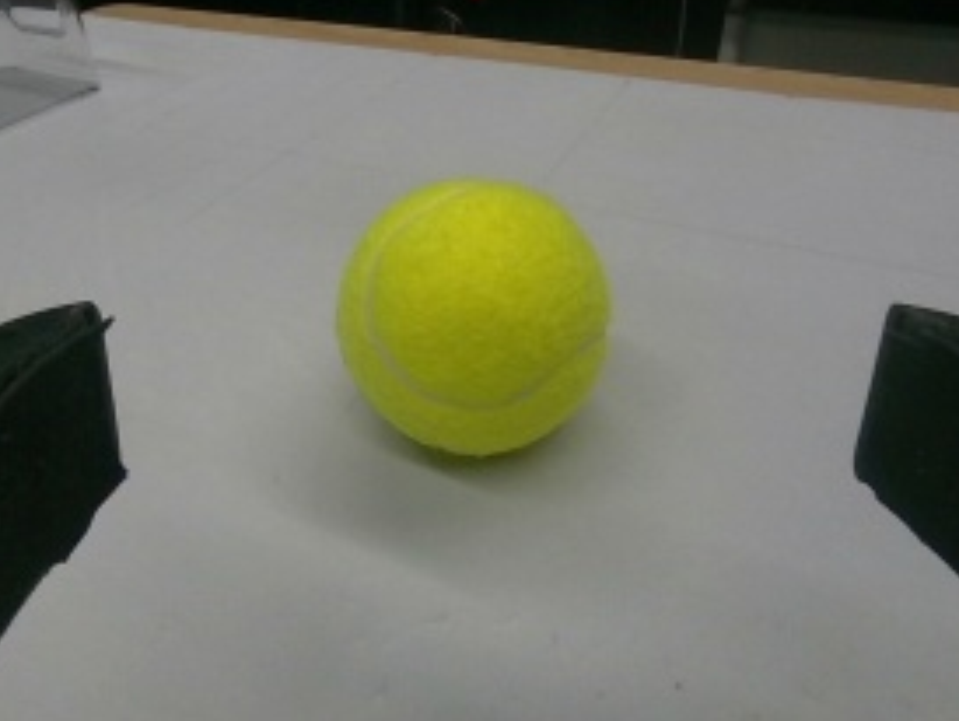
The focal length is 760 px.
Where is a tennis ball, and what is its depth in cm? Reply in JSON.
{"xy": [470, 306], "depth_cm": 15.5}
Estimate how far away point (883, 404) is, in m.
0.085
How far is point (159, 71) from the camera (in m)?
0.455
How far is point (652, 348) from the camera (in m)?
0.229
